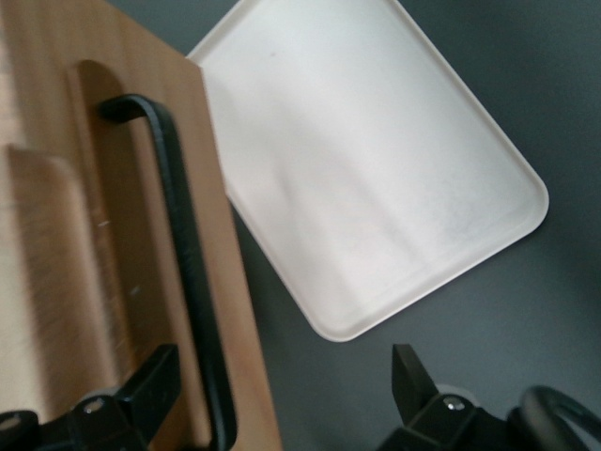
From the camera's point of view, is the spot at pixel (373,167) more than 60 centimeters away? no
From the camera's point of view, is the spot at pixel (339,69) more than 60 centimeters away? no
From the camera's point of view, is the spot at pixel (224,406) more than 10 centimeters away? yes
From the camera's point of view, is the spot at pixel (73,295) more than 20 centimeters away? no
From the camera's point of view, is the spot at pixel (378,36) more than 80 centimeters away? no
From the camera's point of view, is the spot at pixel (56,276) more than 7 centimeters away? yes
